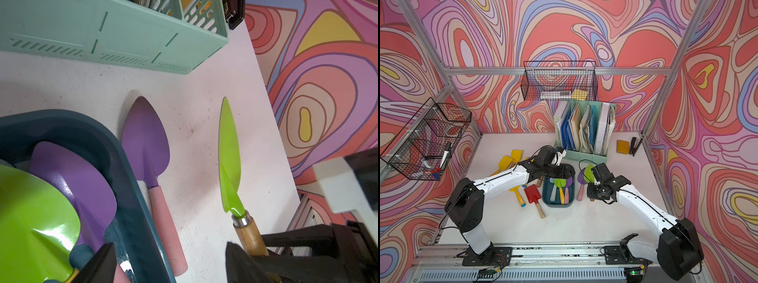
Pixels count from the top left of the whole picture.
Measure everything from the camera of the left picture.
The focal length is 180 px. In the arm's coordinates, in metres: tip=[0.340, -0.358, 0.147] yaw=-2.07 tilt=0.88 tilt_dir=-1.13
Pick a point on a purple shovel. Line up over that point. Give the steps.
Purple shovel: pixel (148, 141)
Spot straight below the gripper: (103, 223)
Error right in the picture ≈ 0.053 m
Error up in the picture ≈ 0.095 m
Picture right, in the arm's axes = (cos(yaw), sin(yaw)) = (cos(-2.07), sin(-2.07)) = (-0.479, -0.878)
Picture up, in the arm's axes = (-sin(yaw), cos(yaw)) = (0.878, -0.479)
Move = error right × picture right + error up × picture up = 0.053 × (-0.479, -0.878) + 0.095 × (0.878, -0.479) = (0.058, -0.092) m
Goal = tip + move = (0.340, -0.358) + (0.058, -0.092) = (0.398, -0.450) m
Distance to move = √(0.058² + (-0.092)²) = 0.109 m
Lined up before the move (within 0.02 m)? 0.109 ≥ 0.02, so no
